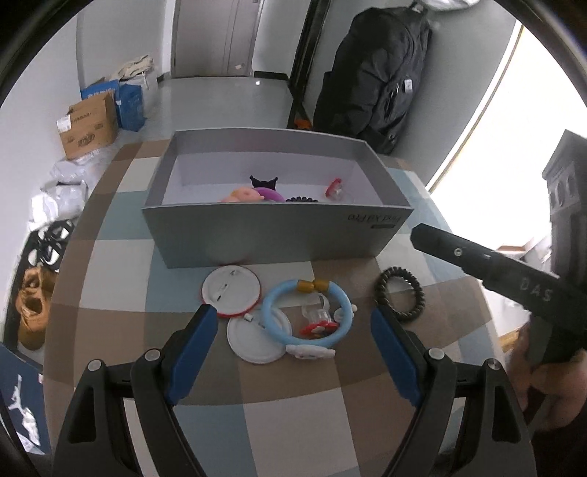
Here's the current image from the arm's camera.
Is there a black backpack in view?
Yes

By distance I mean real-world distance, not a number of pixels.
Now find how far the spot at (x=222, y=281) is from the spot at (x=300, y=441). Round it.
About 0.12 m

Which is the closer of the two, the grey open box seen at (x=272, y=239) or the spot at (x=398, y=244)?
The grey open box seen at (x=272, y=239)

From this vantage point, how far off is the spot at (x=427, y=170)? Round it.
About 0.40 m

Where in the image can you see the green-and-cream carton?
I'd need a view that shows the green-and-cream carton, and this one doesn't.

